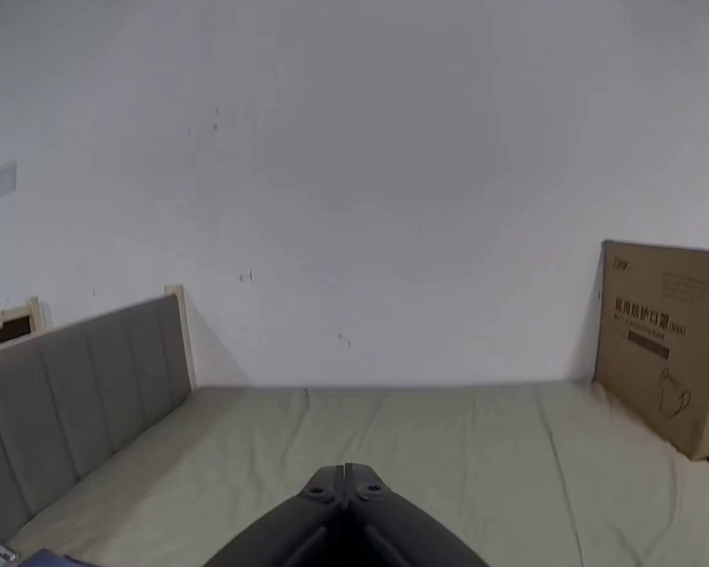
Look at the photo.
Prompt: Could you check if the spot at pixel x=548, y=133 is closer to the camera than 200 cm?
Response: Yes

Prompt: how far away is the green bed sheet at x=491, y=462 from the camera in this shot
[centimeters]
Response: 72.3 cm

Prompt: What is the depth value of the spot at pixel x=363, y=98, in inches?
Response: 44.2 in

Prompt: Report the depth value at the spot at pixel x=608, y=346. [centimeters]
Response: 107.1 cm

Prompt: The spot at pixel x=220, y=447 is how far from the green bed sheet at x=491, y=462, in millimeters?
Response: 663 mm

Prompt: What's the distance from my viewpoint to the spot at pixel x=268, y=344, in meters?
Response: 1.249 m

